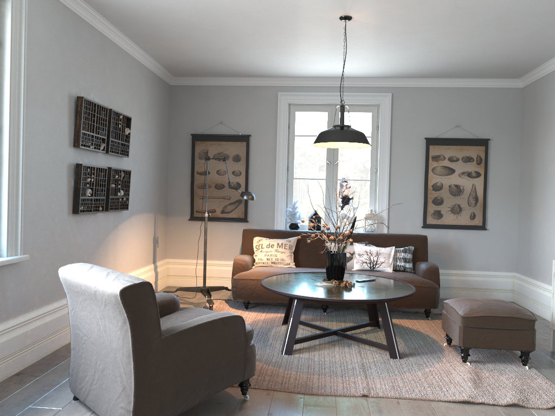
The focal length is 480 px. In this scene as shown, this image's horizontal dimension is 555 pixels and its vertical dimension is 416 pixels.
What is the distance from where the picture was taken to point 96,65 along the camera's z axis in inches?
168

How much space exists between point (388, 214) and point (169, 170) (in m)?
2.90

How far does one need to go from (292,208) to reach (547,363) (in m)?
3.28

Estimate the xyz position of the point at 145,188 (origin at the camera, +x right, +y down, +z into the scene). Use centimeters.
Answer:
(-152, -19, 555)

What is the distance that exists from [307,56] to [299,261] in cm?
229

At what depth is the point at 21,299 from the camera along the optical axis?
329 cm

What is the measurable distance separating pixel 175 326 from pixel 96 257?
2.17 metres

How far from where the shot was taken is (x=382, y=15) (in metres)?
3.99

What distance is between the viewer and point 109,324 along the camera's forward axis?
2.39 m

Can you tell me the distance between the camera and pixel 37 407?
2.69 m

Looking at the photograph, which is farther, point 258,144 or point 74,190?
point 258,144

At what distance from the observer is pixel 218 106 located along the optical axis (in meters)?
6.28

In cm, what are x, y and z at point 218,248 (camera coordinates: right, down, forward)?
(-77, 58, 631)

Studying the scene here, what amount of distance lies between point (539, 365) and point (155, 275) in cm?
412

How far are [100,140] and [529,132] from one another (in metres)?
4.80

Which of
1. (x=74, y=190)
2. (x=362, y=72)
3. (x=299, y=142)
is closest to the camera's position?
(x=74, y=190)

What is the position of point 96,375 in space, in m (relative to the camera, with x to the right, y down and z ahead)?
(-0.96, 0.91, 2.55)

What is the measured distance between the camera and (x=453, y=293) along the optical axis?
6008 mm

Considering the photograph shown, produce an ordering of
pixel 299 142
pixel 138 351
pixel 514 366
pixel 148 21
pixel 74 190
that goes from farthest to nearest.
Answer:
pixel 299 142 > pixel 148 21 > pixel 74 190 > pixel 514 366 > pixel 138 351

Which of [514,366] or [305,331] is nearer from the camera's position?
[514,366]

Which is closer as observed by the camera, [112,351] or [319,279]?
[112,351]

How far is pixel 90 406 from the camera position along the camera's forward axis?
2.58 metres

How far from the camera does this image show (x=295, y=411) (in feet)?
8.91
